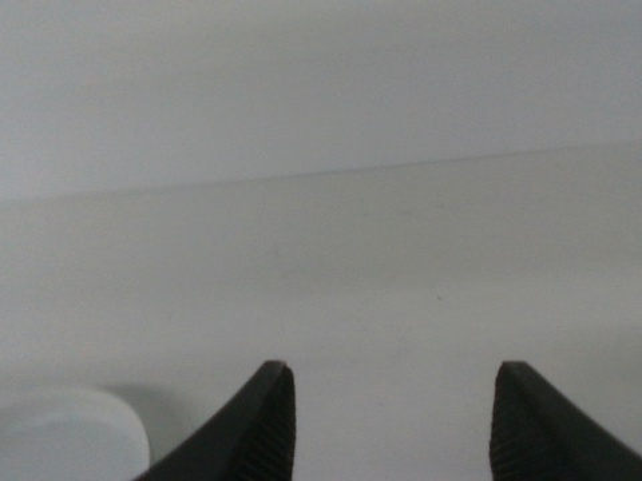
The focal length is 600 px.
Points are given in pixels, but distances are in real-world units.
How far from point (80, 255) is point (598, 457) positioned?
2.002ft

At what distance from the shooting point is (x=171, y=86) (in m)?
0.63

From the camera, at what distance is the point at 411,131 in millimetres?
637

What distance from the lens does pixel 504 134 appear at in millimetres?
627

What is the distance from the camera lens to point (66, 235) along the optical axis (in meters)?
0.66

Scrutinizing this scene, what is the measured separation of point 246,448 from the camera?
0.08 meters

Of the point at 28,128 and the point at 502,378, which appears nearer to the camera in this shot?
the point at 502,378

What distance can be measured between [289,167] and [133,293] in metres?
0.22

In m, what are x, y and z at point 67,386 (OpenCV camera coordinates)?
(-0.191, 0.111, 0.471)

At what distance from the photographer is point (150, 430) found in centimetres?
41.8

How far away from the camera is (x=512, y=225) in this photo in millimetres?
525

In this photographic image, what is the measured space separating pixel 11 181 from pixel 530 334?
1.982ft

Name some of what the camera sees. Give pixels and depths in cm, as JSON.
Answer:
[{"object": "white bowl", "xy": [50, 428], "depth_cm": 42.9}]

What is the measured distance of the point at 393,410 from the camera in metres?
0.39

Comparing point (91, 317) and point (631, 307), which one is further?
point (91, 317)

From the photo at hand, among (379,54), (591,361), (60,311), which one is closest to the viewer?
(591,361)

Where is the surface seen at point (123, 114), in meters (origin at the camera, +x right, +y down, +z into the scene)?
(-0.209, -0.134, 0.657)

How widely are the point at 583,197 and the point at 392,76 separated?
0.22 m
